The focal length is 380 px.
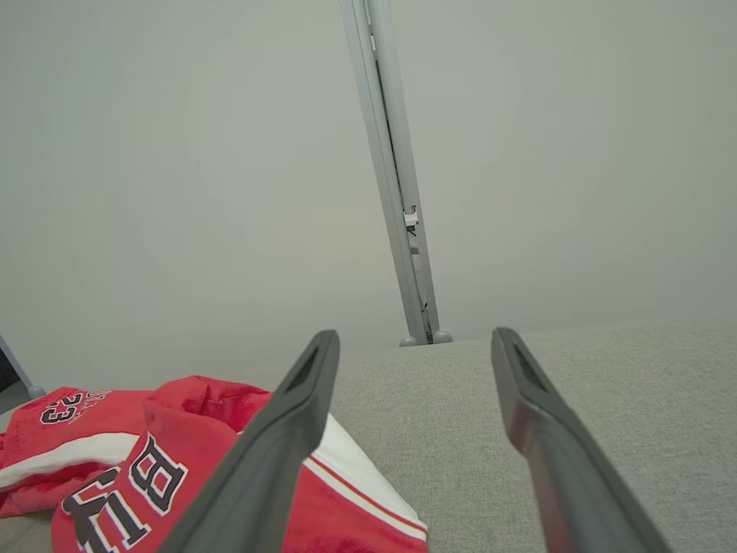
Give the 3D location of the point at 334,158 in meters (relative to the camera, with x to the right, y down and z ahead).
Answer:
(-0.060, -0.210, 0.704)

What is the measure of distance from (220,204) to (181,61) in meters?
0.241

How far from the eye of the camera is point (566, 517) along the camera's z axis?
0.183 feet

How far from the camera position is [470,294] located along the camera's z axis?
0.743 m

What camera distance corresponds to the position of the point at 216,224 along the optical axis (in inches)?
30.78

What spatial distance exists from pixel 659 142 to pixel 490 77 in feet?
0.989

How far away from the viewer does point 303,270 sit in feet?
2.564

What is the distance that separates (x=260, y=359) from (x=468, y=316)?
0.468 meters

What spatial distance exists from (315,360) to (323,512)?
0.497 ft

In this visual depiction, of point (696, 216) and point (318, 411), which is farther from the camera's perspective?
point (696, 216)

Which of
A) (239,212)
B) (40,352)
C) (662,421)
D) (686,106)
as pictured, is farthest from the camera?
(40,352)

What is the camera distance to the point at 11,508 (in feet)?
1.076

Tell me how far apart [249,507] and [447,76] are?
697mm

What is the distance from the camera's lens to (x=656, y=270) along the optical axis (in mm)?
651

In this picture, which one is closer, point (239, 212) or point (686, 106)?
point (686, 106)

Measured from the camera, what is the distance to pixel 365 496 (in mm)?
224

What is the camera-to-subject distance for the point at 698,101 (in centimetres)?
56.0

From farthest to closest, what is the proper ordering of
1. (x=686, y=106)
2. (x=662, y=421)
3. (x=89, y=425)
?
(x=686, y=106) > (x=89, y=425) > (x=662, y=421)

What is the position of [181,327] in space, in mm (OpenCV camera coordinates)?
(-410, 114, 870)

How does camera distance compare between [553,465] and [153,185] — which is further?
[153,185]

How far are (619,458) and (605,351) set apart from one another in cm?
16.5

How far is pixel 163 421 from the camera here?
25.0cm

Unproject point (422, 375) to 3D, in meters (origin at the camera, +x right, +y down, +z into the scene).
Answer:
(0.059, 0.109, 0.407)
